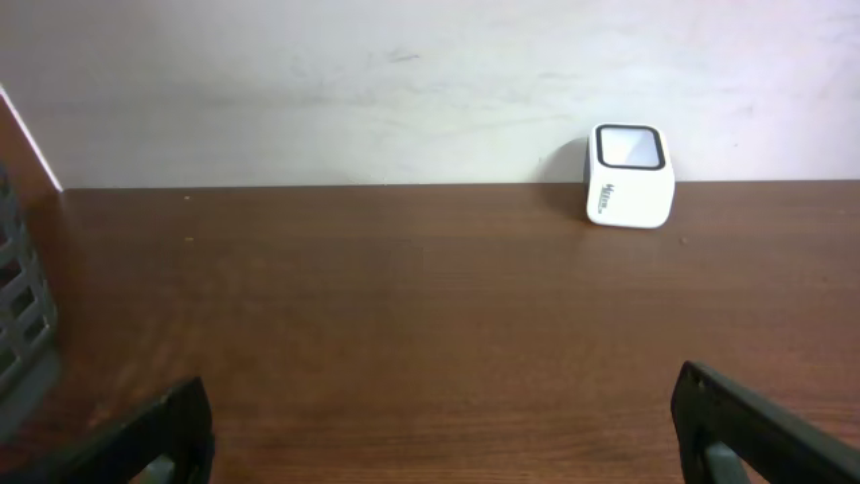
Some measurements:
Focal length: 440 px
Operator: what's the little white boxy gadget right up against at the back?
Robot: the pale wall
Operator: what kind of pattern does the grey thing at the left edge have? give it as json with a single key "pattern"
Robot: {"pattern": "lattice of holes"}
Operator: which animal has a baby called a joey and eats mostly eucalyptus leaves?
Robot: the koala
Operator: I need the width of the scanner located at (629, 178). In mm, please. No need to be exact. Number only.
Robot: 94
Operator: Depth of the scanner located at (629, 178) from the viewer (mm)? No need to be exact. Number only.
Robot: 486
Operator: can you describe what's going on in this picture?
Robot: it's a mostly empty brown wooden surface, with a small white device with a dark-framed window toward the back right. part of a grey object pokes in on the left, and two black gripper fingers show at the bottom corners.
